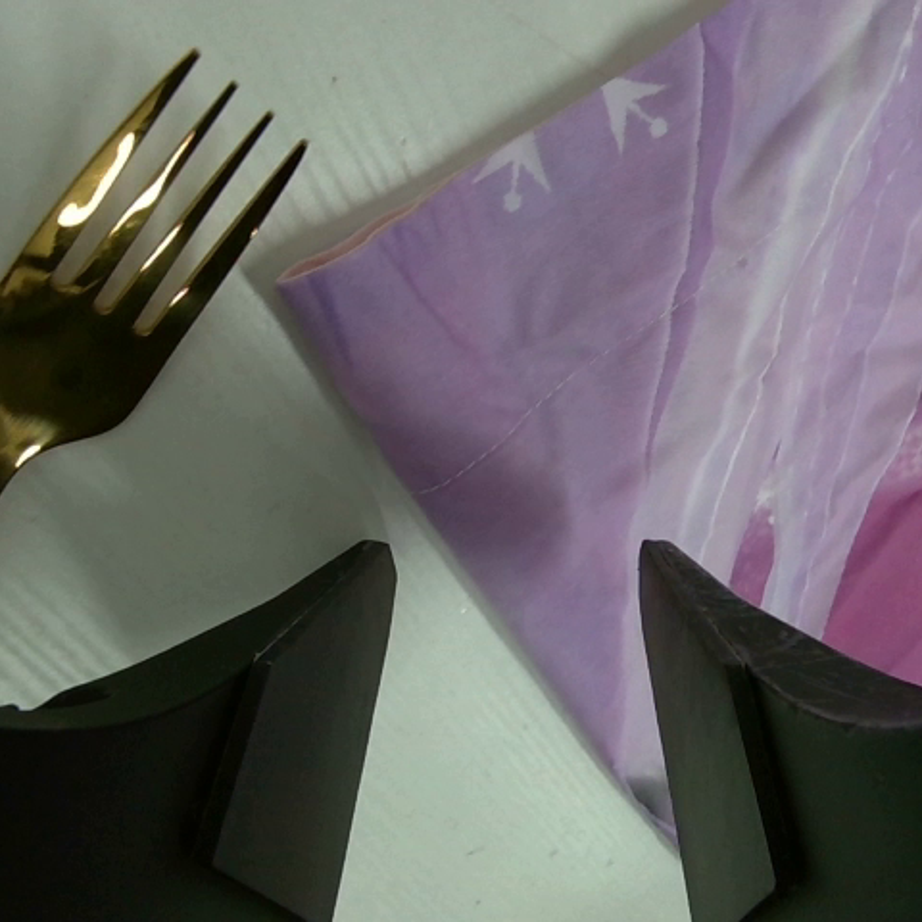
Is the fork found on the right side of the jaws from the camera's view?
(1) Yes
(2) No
2

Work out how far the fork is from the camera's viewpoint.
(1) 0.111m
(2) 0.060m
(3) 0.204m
1

